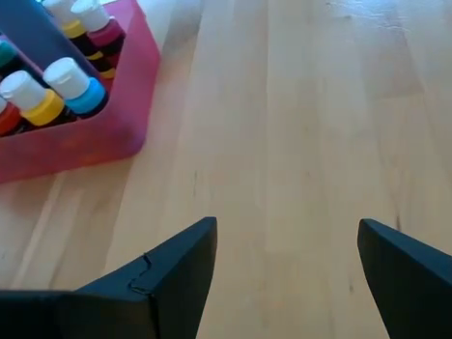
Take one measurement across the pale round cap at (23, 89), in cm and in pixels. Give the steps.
True size ≈ 2.6 cm
Edges: (12, 101), (34, 79)
Size in the image = √((34 - 12)² + (101 - 79)²) = 31 px
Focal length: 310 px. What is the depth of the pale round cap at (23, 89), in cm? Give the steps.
Depth = focal length · true size / size in the image = 310 · 2.6 / 31 = 26.0 cm
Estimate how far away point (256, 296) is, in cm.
22.2
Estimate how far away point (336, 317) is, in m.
0.203
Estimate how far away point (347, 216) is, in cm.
23.5
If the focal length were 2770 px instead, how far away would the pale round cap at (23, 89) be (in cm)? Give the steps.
Depth = focal length · true size / size in the image = 2770 · 2.6 / 31 = 232.3 cm
